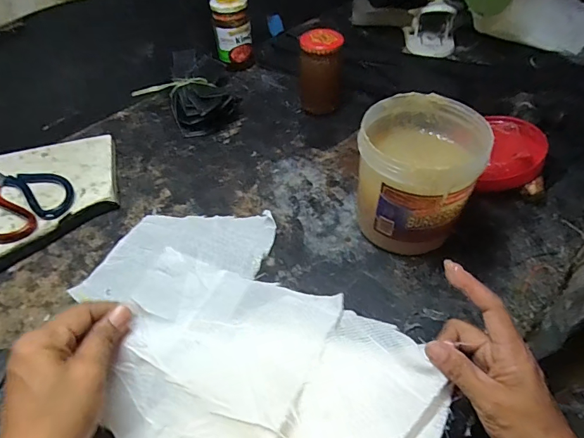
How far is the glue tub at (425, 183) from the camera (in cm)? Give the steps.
Endpoints: (420, 92), (420, 254)
True size ≈ 16.8 cm
Apparent size = 254 - 92 = 162 px
Focal length ≈ 410 px
Distance = focal length * true size / apparent size = 410 * 16.8 / 162 = 42.5 cm
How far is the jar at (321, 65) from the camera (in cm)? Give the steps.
Endpoints: (320, 27), (320, 114)
True size ≈ 12.4 cm
Apparent size = 114 - 27 = 87 px
Distance = focal length * true size / apparent size = 410 * 12.4 / 87 = 58.4 cm
